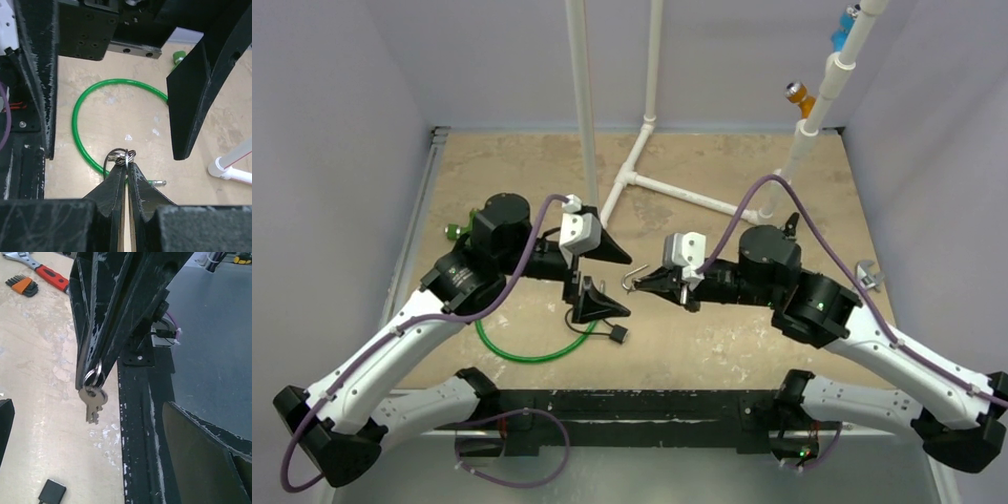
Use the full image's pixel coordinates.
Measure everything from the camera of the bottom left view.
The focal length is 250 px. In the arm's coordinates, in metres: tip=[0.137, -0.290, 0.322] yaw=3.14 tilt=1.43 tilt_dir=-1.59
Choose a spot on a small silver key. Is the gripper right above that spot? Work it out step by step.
Small silver key: at (93, 401)
Going straight down, the gripper lands at: (86, 406)
Error right in the picture ≈ 0.003 m
Error up in the picture ≈ -0.001 m
Picture right, in the arm's axes = (cos(yaw), sin(yaw)) = (cos(3.14), sin(3.14)) = (-1.000, 0.002)
Picture up, in the arm's axes = (-sin(yaw), cos(yaw)) = (-0.002, -1.000)
Move = error right × picture right + error up × picture up = 0.003 × (-1.000, 0.002) + (-0.001) × (-0.002, -1.000) = (-0.003, 0.001) m
Goal = tip + move = (0.137, -0.290) + (-0.003, 0.001) = (0.134, -0.289) m
Distance to move = √((-0.003)² + 0.001²) = 0.003 m
Lined up (within 0.02 m)? 0.003 < 0.02, so yes
